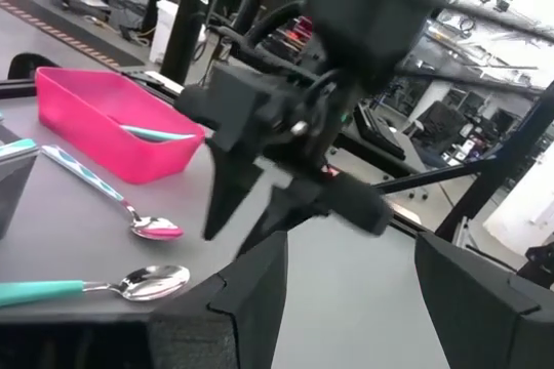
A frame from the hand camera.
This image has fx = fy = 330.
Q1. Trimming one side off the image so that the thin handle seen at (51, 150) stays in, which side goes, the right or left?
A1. right

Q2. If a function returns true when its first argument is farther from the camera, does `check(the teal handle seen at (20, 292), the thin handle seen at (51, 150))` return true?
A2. no

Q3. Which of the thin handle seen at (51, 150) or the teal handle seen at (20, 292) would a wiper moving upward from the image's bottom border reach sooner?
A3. the teal handle

